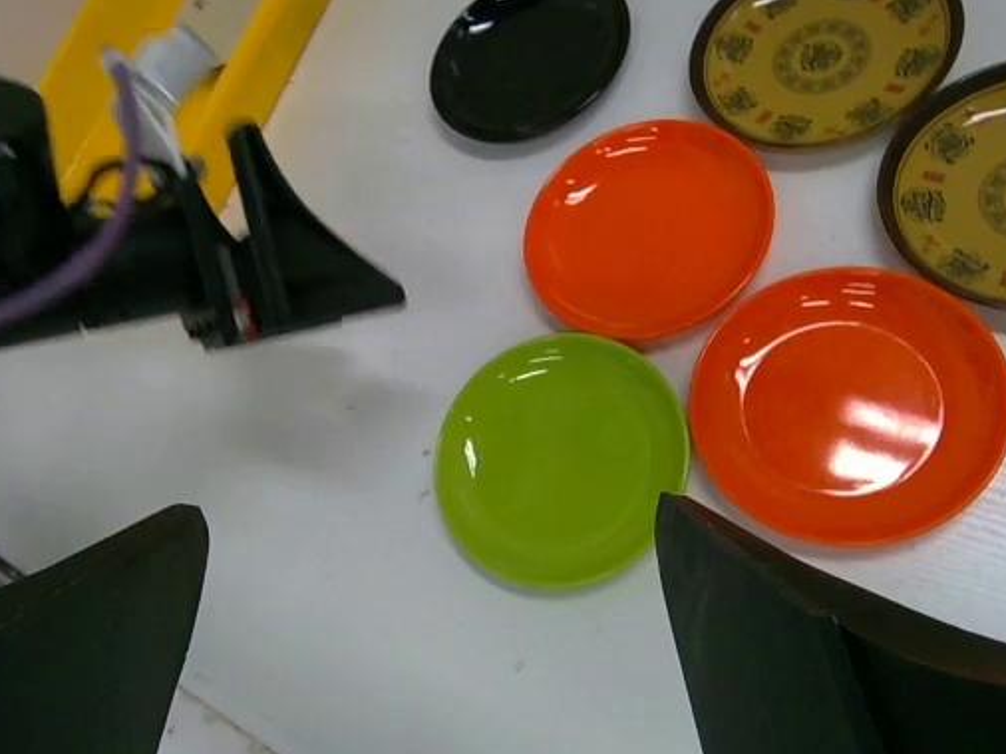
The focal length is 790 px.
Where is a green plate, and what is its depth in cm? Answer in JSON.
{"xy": [561, 450], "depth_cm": 45.9}
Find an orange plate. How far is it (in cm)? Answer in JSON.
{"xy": [853, 390], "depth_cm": 40.5}
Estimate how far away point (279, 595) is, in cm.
51.0
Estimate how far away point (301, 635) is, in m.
0.494
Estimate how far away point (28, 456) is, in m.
0.651
